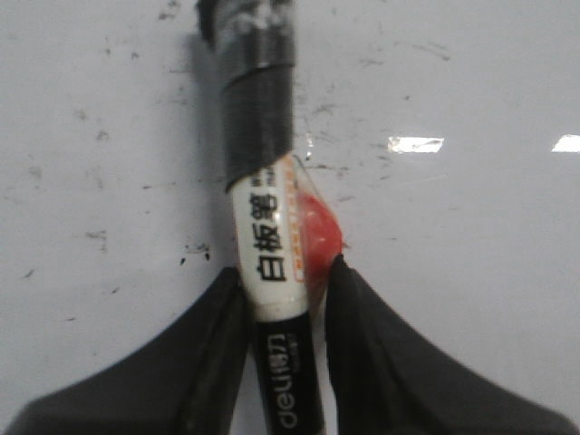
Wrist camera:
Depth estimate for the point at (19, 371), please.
Around 0.124 m.

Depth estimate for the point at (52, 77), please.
Around 0.123 m.

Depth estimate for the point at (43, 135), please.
Around 0.123 m.

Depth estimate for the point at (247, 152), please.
Around 0.100 m.

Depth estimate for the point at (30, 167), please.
Around 0.123 m.

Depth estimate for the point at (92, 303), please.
Around 0.125 m.

